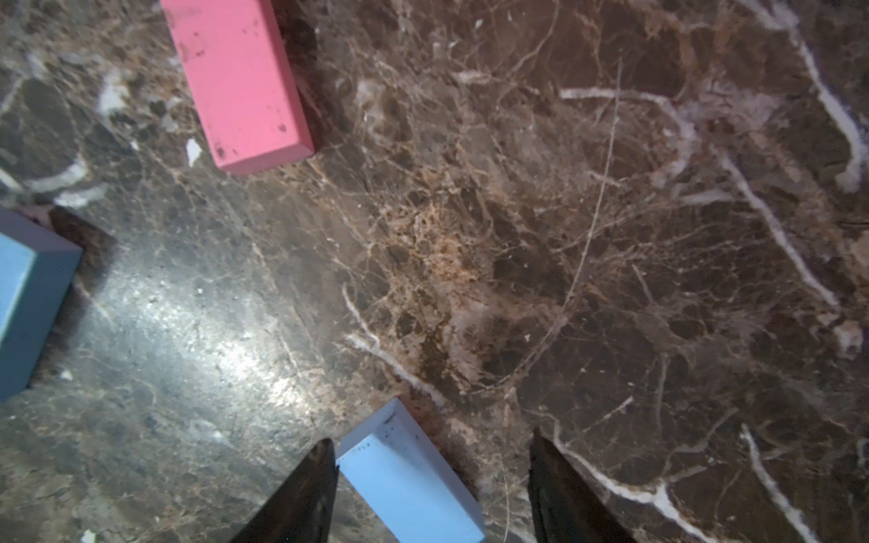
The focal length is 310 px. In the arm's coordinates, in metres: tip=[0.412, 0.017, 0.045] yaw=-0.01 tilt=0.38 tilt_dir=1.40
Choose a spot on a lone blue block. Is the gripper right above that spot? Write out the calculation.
Lone blue block: at (410, 479)
Where the gripper would land: (427, 403)
Offset right in the picture ≈ -0.007 m
Offset up in the picture ≈ -0.021 m
Picture right, in the arm's axes = (cos(yaw), sin(yaw)) = (cos(-0.01), sin(-0.01)) = (1.000, -0.010)
Picture up, in the arm's axes = (-sin(yaw), cos(yaw)) = (0.010, 1.000)
Move = offset right × picture right + offset up × picture up = -0.007 × (1.000, -0.010) + (-0.021) × (0.010, 1.000) = (-0.007, -0.021) m
Target = tip + move = (0.412, 0.017) + (-0.007, -0.021) = (0.405, -0.004) m
Length of the move = √((-0.007)² + (-0.021)²) = 0.022 m
Lined up (within 0.02 m)? 0.022 ≥ 0.02, so no
